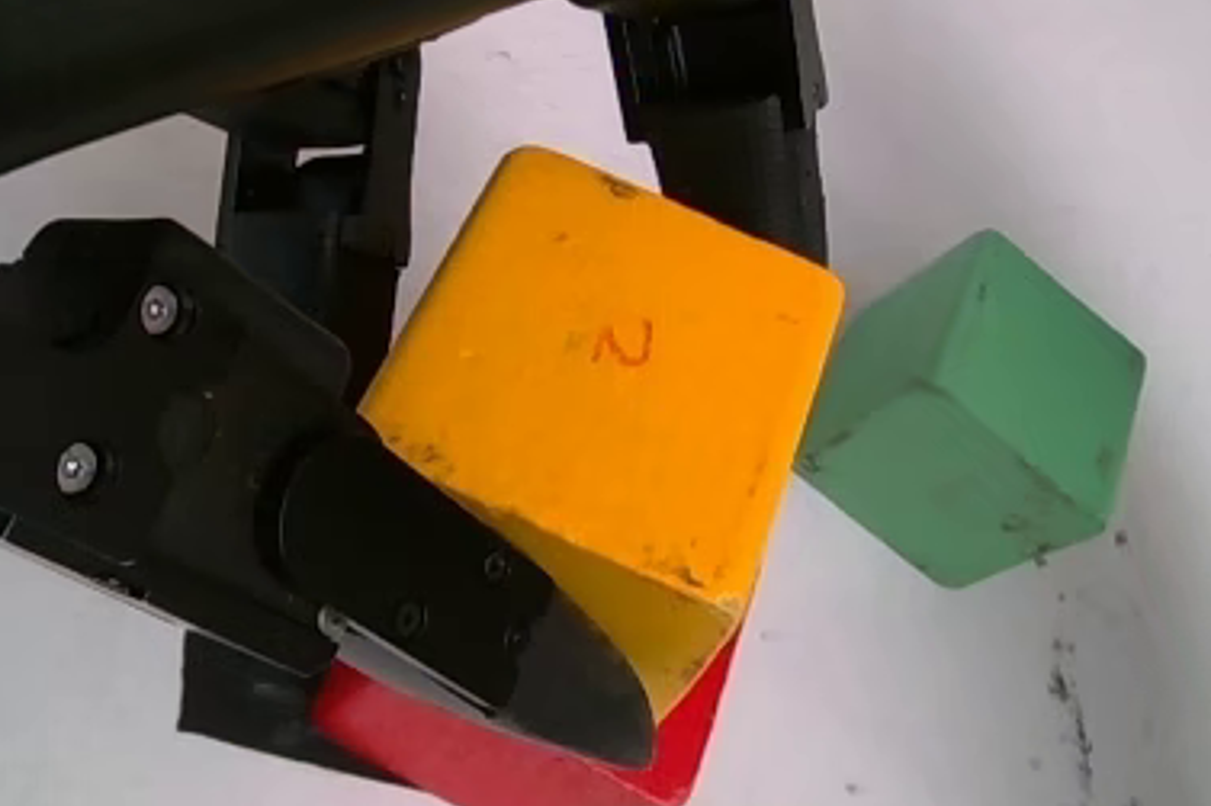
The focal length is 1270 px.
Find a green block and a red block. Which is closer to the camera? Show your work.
Green block: pixel (978, 403), depth ≈ 24.1 cm
Red block: pixel (528, 788), depth ≈ 19.8 cm
Comparison: 19.8 < 24.1
Closer: red block
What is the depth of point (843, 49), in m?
0.333
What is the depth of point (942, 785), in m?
0.260
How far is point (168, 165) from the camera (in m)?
0.256
